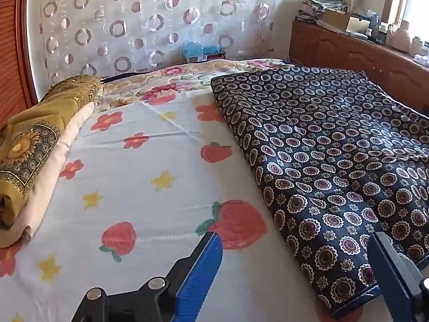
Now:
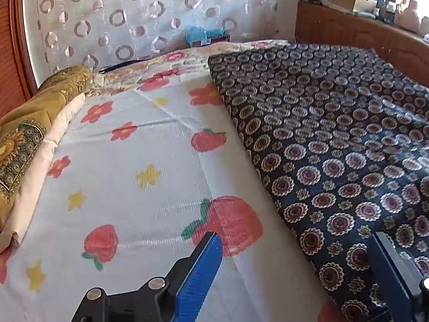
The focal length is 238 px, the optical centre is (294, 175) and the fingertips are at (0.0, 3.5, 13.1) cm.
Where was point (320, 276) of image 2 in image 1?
[313, 271]
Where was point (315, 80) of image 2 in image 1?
[303, 102]
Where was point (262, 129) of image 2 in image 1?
[252, 143]
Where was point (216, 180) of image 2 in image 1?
[225, 186]
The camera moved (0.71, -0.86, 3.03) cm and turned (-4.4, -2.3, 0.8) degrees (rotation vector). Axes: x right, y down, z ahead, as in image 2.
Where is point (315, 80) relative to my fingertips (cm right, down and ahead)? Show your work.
Same point in image 1: (303, 102)
Lens distortion: small
Without the rotation = (303, 102) rotated by (4.4, 2.3, -0.8) degrees = (312, 81)
Disparity in x = 312 - 315 = -3 px, too small to triangulate
Estimated depth ≈ 27.3 cm
Right of the camera ≈ 2.6 cm
Down from the camera ≈ -11.6 cm
From the fingertips = (right, down, depth) - fingertips = (2.6, -11.6, 27.3) - (0.0, 3.5, 13.1) = (2.6, -15.1, 14.2) cm
Between the fingers? no
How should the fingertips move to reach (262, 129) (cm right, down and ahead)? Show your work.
Same point in image 1: (252, 143)
Lens distortion: too large to triangulate
Estimated depth ≈ 19.5 cm
Right of the camera ≈ -2.7 cm
Down from the camera ≈ -3.9 cm
From the fingertips = (right, down, depth) - fingertips = (-2.7, -3.9, 19.5) - (0.0, 3.5, 13.1) = (-2.7, -7.4, 6.4) cm
Between the fingers? no
